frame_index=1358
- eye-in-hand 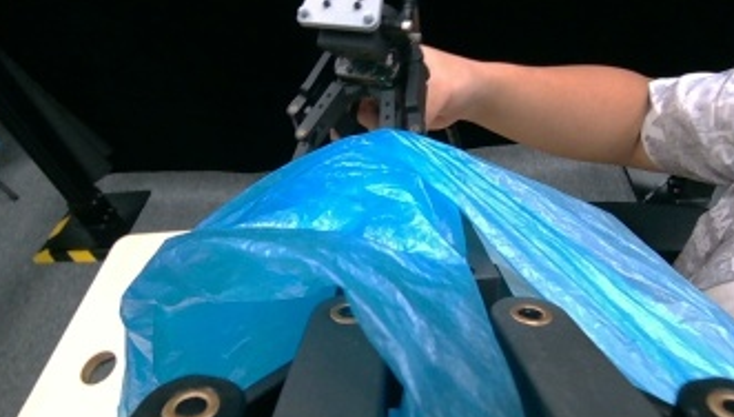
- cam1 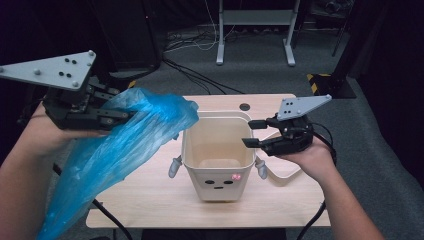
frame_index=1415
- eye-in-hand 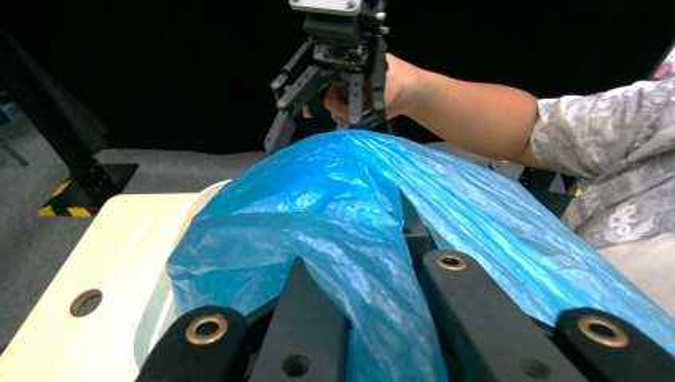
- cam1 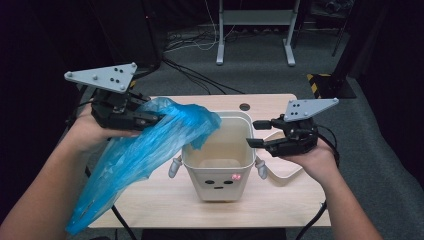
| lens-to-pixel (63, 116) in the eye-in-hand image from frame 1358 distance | 163.0 cm |
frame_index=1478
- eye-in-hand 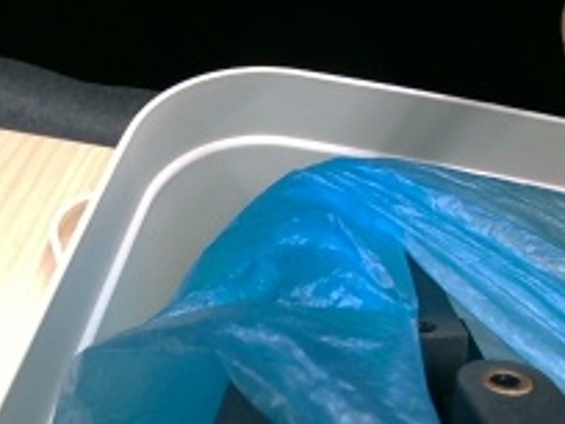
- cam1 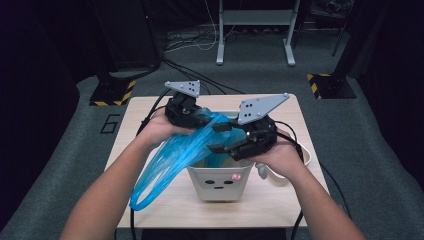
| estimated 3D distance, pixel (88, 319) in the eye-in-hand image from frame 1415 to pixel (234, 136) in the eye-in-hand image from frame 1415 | 108.9 cm |
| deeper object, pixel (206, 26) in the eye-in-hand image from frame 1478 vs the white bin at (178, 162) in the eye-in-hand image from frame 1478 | Pixel (206, 26) in the eye-in-hand image from frame 1478 |
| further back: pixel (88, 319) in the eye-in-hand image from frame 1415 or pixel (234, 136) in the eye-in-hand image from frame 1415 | Pixel (234, 136) in the eye-in-hand image from frame 1415 |
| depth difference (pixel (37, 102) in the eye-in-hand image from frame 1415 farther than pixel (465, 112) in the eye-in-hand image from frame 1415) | 92.4 cm |
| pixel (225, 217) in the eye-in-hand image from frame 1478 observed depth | 18.3 cm |
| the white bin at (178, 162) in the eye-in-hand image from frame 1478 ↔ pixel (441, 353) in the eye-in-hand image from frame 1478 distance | 10.3 cm |
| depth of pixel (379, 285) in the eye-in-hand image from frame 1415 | 7.3 cm |
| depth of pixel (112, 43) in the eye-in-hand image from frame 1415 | 127.2 cm |
